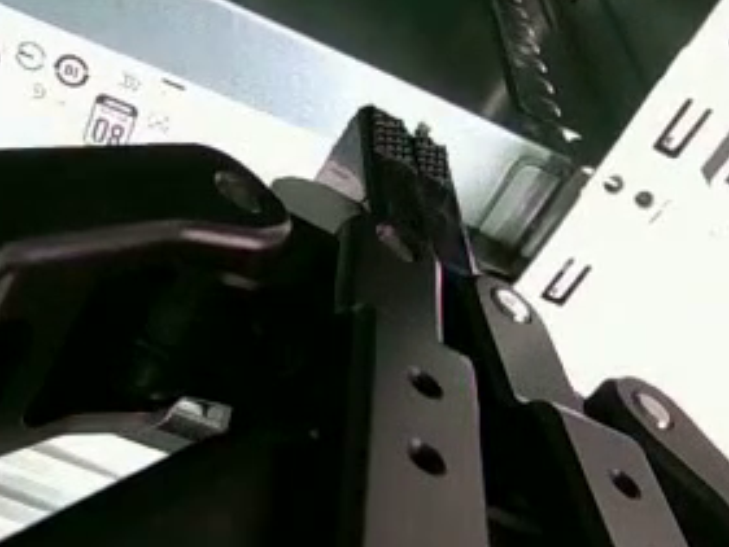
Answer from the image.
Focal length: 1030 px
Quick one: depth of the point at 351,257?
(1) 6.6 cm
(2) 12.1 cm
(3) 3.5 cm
2
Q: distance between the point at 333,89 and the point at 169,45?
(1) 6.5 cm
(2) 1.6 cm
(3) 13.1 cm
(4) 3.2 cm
4
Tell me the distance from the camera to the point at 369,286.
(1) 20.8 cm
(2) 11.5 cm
2
